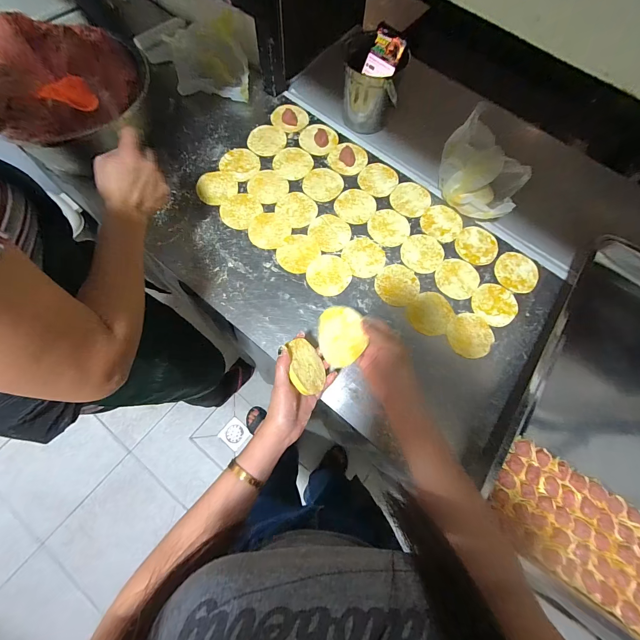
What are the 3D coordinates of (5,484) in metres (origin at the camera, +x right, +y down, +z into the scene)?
(-1.199, 0.628, 1.154)

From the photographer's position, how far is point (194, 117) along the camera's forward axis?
0.691 metres

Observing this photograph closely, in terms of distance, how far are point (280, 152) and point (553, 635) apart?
31.71 inches

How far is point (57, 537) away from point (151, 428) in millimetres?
473

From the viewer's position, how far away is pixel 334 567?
0.213 m

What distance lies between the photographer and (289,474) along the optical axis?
3.591 ft

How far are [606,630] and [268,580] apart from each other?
0.505 m

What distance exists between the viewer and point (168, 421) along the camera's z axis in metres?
1.241

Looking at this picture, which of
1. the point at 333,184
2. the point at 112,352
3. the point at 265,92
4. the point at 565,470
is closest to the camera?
the point at 112,352

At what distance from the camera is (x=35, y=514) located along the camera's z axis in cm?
113.3

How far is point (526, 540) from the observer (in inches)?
16.75

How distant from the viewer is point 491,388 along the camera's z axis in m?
0.528

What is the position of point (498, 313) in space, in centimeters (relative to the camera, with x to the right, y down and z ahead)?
(33.6, -1.2, 56.9)

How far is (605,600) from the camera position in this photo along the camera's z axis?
408 millimetres

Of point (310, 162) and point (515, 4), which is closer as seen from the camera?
point (515, 4)

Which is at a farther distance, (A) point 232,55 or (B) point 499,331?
(A) point 232,55

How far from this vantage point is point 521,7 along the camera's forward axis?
40.5 centimetres

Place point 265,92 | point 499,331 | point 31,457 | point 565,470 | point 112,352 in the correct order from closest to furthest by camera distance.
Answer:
1. point 112,352
2. point 565,470
3. point 499,331
4. point 265,92
5. point 31,457

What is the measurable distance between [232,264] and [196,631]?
503 millimetres

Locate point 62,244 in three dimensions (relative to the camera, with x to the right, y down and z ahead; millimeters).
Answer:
(-328, -97, 385)

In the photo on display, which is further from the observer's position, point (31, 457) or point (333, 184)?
point (31, 457)

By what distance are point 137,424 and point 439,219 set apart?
1.317 m

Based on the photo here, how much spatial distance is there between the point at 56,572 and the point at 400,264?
158.9cm
